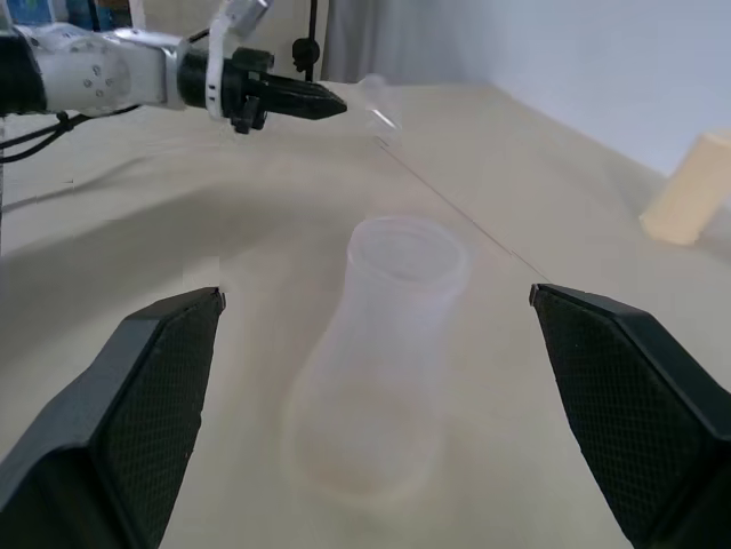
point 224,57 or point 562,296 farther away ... point 224,57
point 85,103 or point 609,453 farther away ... point 85,103
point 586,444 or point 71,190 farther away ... point 71,190
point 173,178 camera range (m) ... 0.448
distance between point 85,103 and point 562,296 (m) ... 0.383
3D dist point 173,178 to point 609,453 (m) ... 0.453
